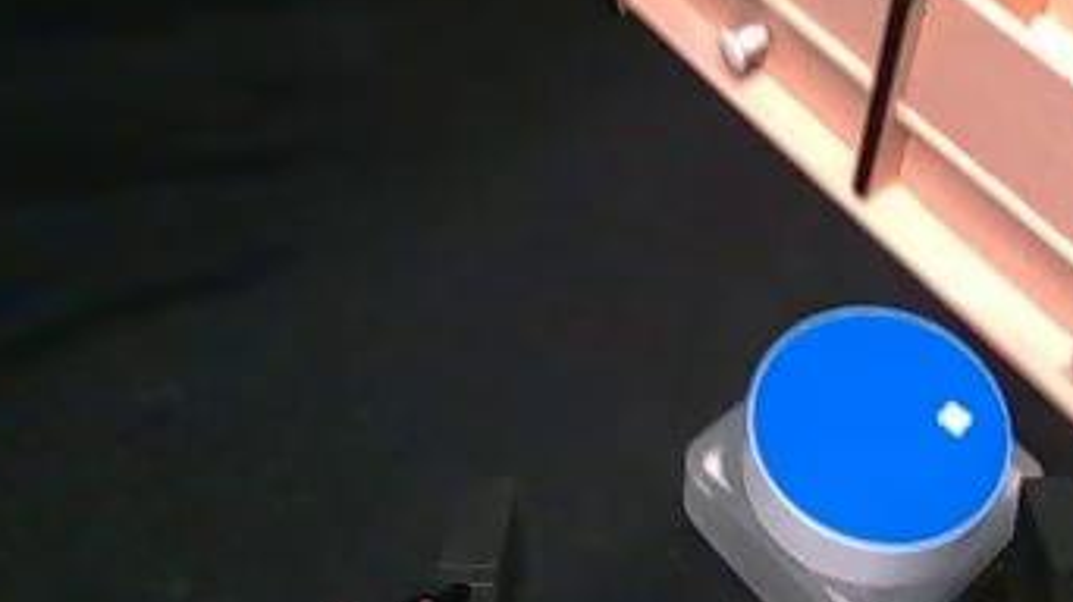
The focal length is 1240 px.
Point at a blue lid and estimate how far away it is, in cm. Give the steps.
Position in the image: (876, 415)
Edge pixels: (787, 335), (973, 521)
Size in pixels = sqrt((973 - 787)^2 + (521 - 335)^2) = 263 px
Real size ≈ 5.3 cm
Depth = focal length * real size / size in pixels = 1240 * 5.3 / 263 = 25.0 cm
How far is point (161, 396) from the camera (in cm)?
30.9
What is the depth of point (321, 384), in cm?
31.2
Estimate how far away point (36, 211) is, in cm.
34.5
